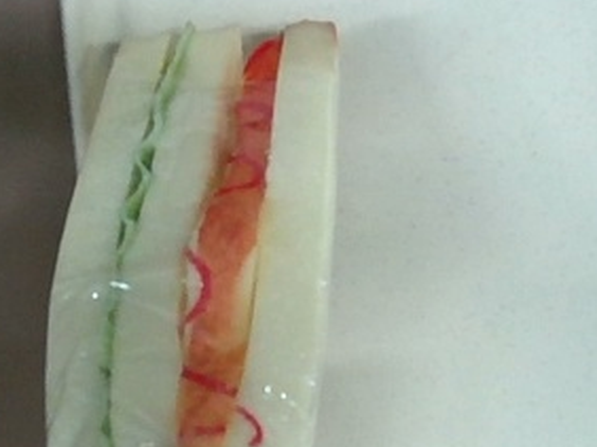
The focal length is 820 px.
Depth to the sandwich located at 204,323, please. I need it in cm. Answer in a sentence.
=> From the viewpoint of this photo, the sandwich located at 204,323 is 13.0 cm away.
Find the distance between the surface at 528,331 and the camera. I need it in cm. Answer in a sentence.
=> The depth of the surface at 528,331 is 22.3 cm.
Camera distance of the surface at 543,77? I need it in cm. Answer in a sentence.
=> Looking through the camera, the surface at 543,77 is about 20.5 cm away.
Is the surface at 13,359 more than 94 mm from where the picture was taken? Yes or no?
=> yes
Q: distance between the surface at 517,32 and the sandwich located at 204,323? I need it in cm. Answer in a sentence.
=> From the surface at 517,32 to the sandwich located at 204,323 it is 11.8 cm.
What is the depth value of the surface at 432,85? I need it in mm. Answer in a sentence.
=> The camera is separated from the surface at 432,85 by 205 mm.
